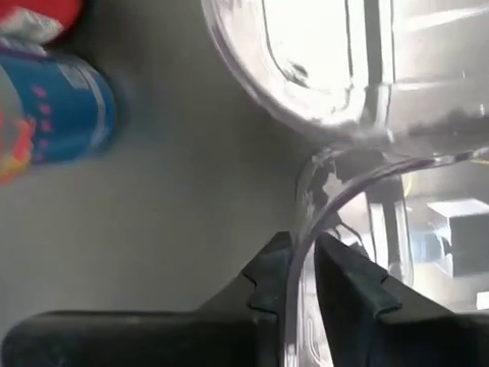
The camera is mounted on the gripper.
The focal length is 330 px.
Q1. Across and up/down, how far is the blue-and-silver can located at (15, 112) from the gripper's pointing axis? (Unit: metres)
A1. left by 0.091; up by 0.041

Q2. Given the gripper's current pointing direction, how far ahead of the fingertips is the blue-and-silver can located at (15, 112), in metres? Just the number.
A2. 0.008

